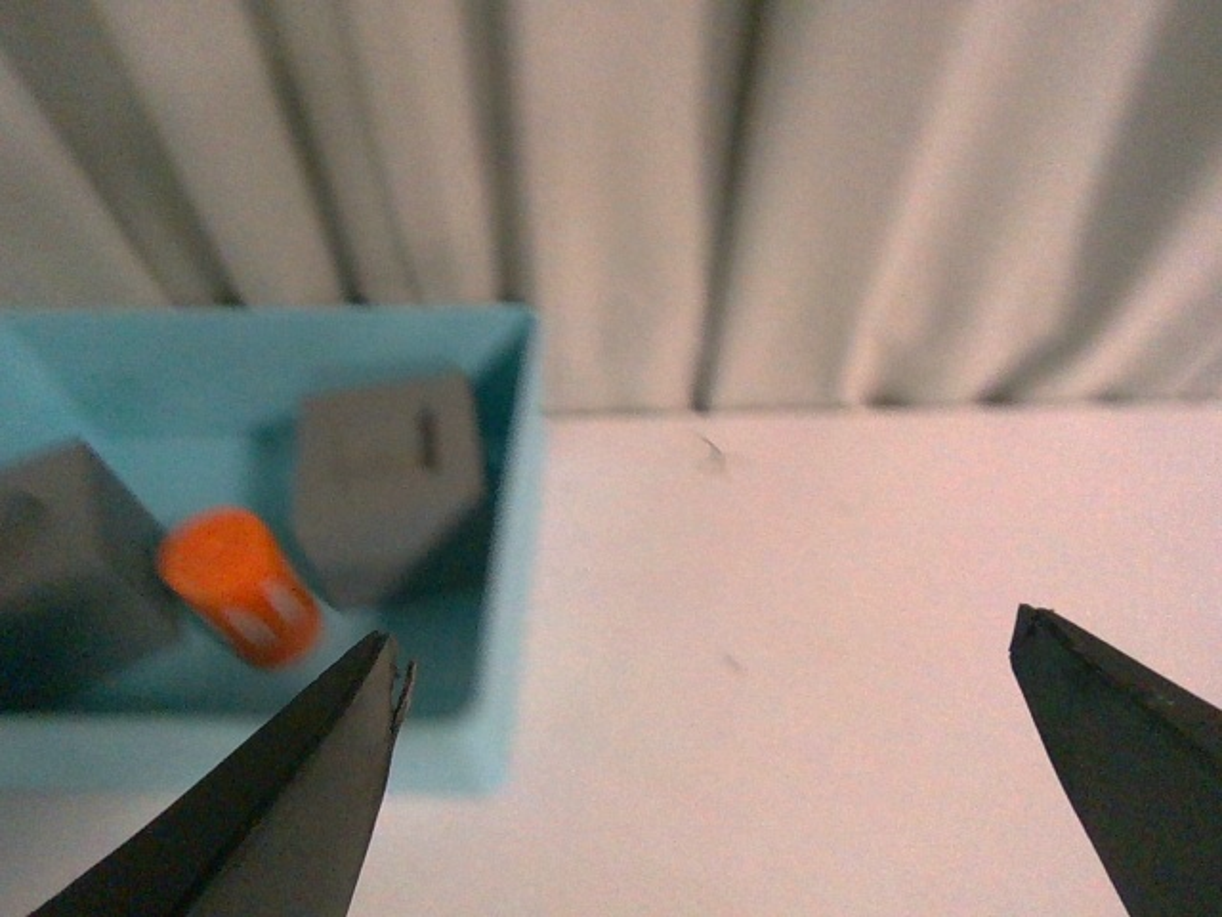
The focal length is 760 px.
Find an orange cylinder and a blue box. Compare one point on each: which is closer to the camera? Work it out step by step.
Orange cylinder: at (222, 562), depth ≈ 33.6 cm
Blue box: at (121, 383), depth ≈ 45.1 cm
Comparison: 33.6 < 45.1
Closer: orange cylinder
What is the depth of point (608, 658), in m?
0.396
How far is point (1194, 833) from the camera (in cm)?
7.3
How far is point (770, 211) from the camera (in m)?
0.379
